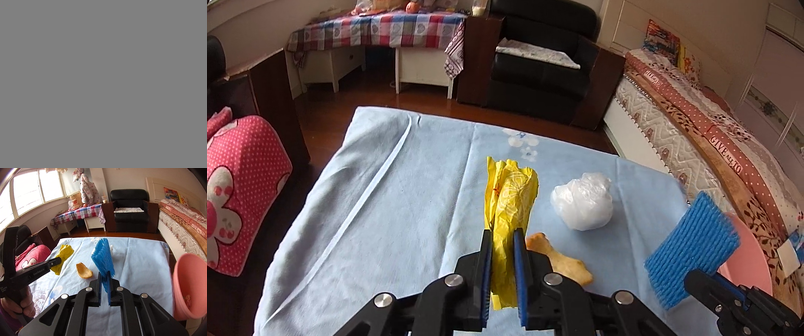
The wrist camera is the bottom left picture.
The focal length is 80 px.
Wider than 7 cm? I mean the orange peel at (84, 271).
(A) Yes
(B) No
B
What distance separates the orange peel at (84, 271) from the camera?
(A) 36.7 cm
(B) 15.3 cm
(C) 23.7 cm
C
